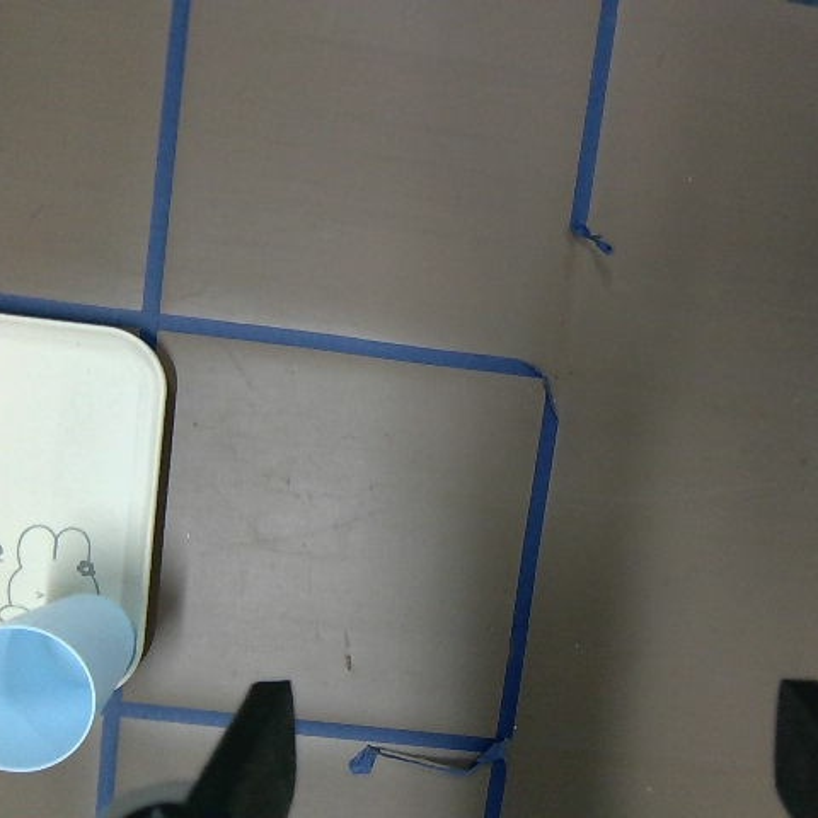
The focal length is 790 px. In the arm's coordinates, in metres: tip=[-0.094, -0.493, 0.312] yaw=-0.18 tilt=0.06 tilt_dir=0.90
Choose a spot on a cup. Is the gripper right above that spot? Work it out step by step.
Cup: at (24, 689)
Where the gripper would land: (492, 475)
Offset right in the image: about -0.265 m
Offset up in the image: about -0.107 m
Image right, in the arm's axes = (cos(yaw), sin(yaw)) = (cos(-0.18), sin(-0.18)) = (0.984, -0.179)
Image up, in the arm's axes = (-sin(yaw), cos(yaw)) = (0.179, 0.984)
Move = offset right * image right + offset up * image up = -0.265 * (0.984, -0.179) + (-0.107) * (0.179, 0.984) = (-0.280, -0.058) m
Goal = tip + move = (-0.094, -0.493) + (-0.280, -0.058) = (-0.374, -0.551) m
Length of the move = sqrt((-0.280)^2 + (-0.058)^2) = 0.286 m
Lined up (within 0.02 m)? 0.286 >= 0.02, so no
